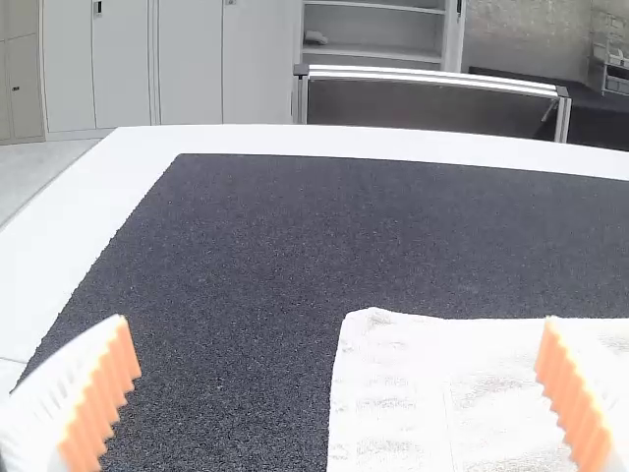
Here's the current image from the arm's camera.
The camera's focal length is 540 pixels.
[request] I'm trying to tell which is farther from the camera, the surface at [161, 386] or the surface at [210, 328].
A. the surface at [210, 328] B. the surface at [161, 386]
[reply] A
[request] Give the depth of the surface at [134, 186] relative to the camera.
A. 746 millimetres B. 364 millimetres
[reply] A
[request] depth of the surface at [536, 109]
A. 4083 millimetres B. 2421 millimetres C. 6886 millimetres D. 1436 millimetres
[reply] D
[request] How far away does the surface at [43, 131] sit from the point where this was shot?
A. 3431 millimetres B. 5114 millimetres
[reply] A
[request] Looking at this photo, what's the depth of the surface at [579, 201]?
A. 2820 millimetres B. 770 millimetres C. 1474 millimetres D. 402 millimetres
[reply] B
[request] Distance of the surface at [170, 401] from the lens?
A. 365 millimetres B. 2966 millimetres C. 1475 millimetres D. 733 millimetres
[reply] A
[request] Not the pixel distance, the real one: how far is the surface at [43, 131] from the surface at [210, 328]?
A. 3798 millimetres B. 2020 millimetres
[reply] A
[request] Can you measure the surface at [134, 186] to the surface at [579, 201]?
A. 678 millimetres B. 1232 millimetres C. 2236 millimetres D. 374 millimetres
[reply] A
